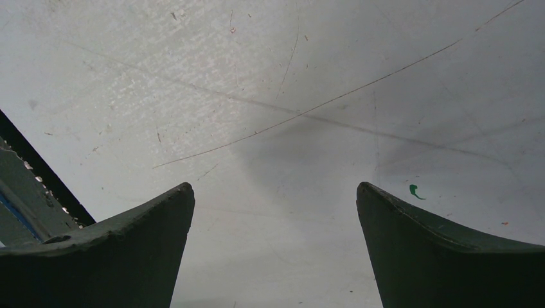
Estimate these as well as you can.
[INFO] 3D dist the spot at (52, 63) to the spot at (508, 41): 25 cm
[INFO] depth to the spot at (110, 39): 16 cm
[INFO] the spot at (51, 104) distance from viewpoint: 19 cm
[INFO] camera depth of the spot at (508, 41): 12 cm
